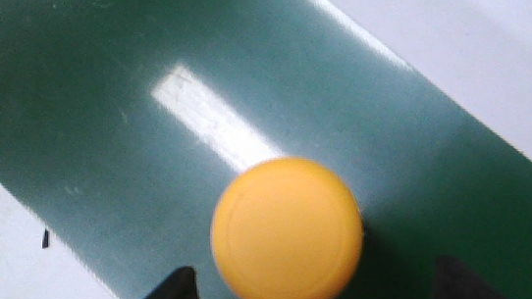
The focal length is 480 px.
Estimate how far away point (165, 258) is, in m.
0.195
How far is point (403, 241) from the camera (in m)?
0.190
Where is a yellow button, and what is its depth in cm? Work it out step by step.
Location: (287, 234)
Opposite edges: (233, 181), (342, 290)
Size in pixels = √((342 - 233)² + (290 - 181)²) = 154 px
True size ≈ 4.0 cm
Distance = focal length × true size / size in pixels = 480 × 4.0 / 154 = 12.5 cm
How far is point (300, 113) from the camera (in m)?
0.200
